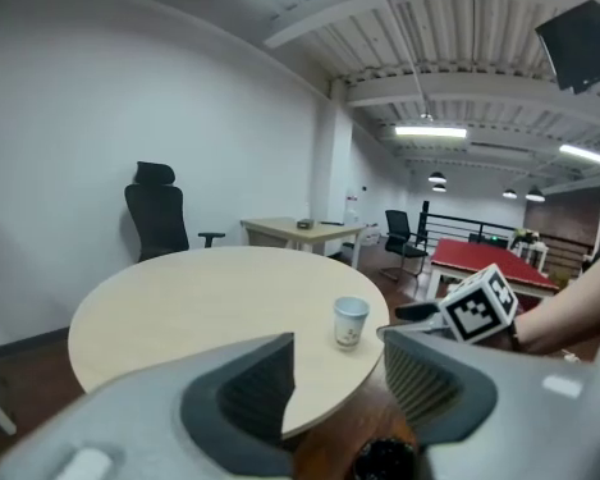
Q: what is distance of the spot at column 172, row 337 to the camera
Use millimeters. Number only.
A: 355
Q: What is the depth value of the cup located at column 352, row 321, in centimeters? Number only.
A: 33.6
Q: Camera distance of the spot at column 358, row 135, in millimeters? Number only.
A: 3152
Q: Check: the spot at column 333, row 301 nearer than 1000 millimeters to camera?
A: Yep
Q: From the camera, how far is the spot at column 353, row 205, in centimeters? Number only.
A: 323.9
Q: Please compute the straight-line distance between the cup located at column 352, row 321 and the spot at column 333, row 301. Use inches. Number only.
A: 8.0
